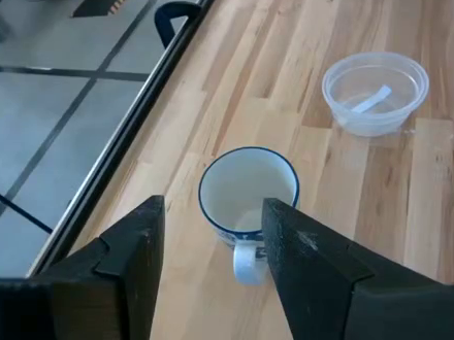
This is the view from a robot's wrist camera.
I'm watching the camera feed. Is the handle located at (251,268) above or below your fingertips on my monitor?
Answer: below
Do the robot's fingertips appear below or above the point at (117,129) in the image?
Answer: below
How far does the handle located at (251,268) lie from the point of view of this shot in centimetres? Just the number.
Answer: 27.0
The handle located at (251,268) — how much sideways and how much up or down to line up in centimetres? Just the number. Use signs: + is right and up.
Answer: (+4.0, -12.1)
